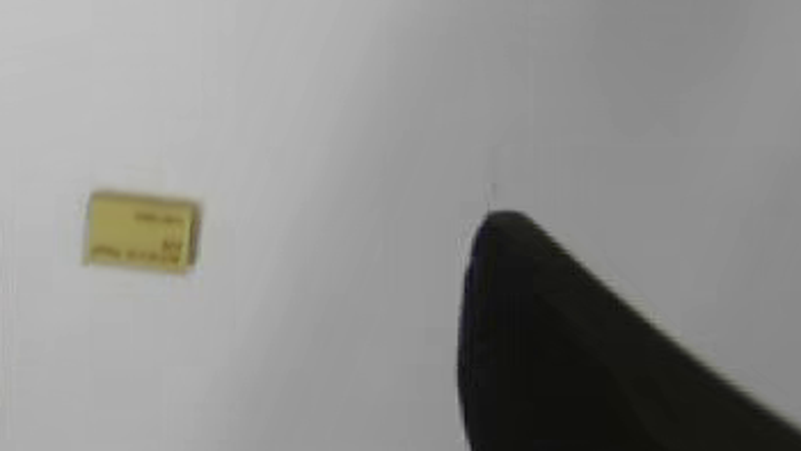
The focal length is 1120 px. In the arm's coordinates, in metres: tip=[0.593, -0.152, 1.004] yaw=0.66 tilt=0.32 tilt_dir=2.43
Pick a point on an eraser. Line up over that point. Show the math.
Eraser: at (143, 230)
Going straight down, the gripper lands at: (262, 67)
Error right in the picture ~ -0.036 m
Error up in the picture ~ -0.048 m
Picture right, in the arm's axes = (cos(yaw), sin(yaw)) = (cos(0.66), sin(0.66)) = (0.790, 0.613)
Picture up, in the arm's axes = (-sin(yaw), cos(yaw)) = (-0.613, 0.790)
Move = error right * picture right + error up * picture up = -0.036 * (0.790, 0.613) + (-0.048) * (-0.613, 0.790) = (0.001, -0.060) m
Target = tip + move = (0.593, -0.152) + (0.001, -0.060) = (0.594, -0.212) m
Distance to move = sqrt(0.001**2 + (-0.060)**2) = 0.060 m
Already lined up (within 0.02 m)? 0.060 >= 0.02, so no
